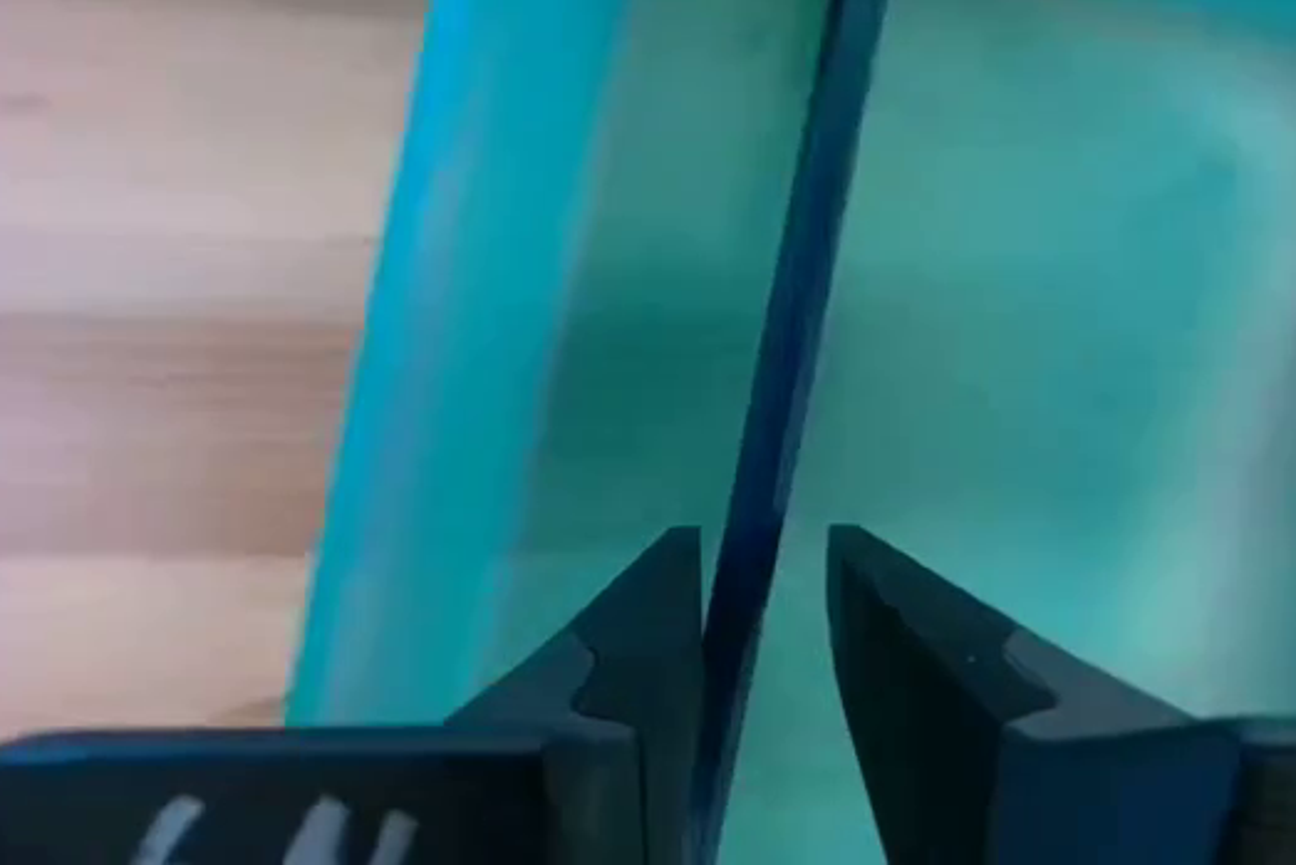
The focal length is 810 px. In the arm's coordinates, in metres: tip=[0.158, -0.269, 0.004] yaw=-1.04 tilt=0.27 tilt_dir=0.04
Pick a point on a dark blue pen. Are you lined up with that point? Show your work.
Dark blue pen: pixel (786, 345)
Where the gripper would land: (775, 556)
Gap right in the image ≈ 0.003 m
Gap up in the image ≈ 0.028 m
Image right, in the arm's axes = (cos(yaw), sin(yaw)) = (cos(-1.04), sin(-1.04)) = (0.506, -0.862)
Image up, in the arm's axes = (-sin(yaw), cos(yaw)) = (0.862, 0.506)
Move = gap right × image right + gap up × image up = 0.003 × (0.506, -0.862) + 0.028 × (0.862, 0.506) = (0.026, 0.012) m
Goal = tip + move = (0.158, -0.269) + (0.026, 0.012) = (0.184, -0.257) m
Length of the move = √(0.026² + 0.012²) = 0.029 m
Lined up (within 0.02 m)? 0.029 ≥ 0.02, so no
